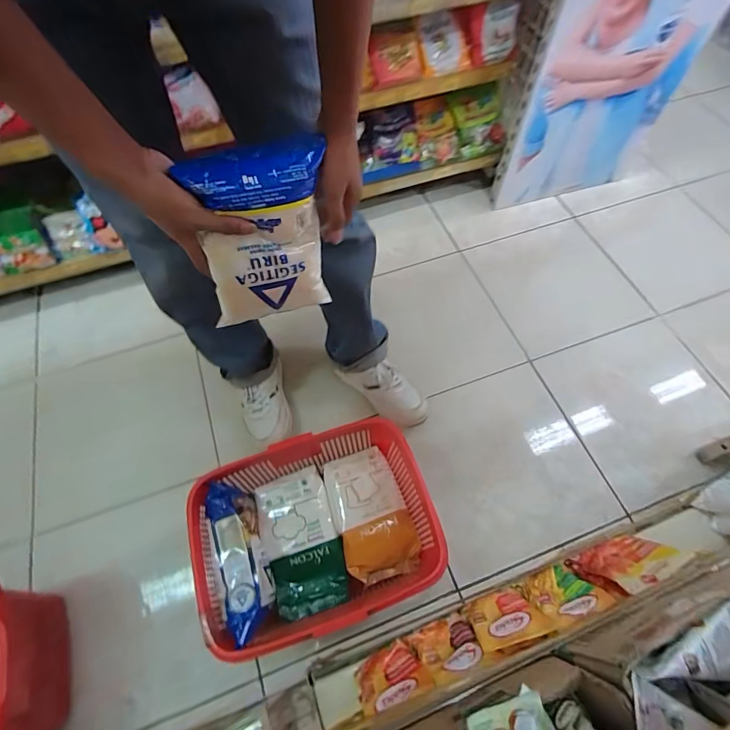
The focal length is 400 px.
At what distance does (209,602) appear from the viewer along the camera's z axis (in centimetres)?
61.0

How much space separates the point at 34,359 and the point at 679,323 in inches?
66.07

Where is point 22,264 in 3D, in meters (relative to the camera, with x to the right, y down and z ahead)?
(-0.827, -0.243, 0.959)

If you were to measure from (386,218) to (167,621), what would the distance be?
1150 mm

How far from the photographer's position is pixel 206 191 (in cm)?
41.4

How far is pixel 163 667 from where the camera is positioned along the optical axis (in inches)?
28.83

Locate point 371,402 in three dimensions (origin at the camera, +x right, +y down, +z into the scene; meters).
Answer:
(0.015, 0.087, 0.929)

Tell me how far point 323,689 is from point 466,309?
0.891 meters

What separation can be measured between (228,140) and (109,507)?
0.968 m

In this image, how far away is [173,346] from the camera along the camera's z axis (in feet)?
4.247

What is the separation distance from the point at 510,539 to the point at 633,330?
0.658 meters

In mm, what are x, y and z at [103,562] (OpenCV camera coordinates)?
(-630, 475, 954)

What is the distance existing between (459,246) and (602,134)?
516mm

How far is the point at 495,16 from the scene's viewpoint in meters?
0.939

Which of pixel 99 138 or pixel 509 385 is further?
pixel 509 385

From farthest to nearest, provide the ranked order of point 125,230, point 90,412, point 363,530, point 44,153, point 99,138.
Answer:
point 90,412, point 44,153, point 363,530, point 125,230, point 99,138

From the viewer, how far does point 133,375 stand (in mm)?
1184

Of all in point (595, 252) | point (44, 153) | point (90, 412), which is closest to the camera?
point (44, 153)

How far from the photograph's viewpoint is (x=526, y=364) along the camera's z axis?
1011mm

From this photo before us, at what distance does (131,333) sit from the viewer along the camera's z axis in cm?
120.3

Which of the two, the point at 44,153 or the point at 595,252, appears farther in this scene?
the point at 595,252

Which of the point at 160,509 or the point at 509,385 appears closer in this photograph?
the point at 509,385

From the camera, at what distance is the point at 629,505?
826 mm
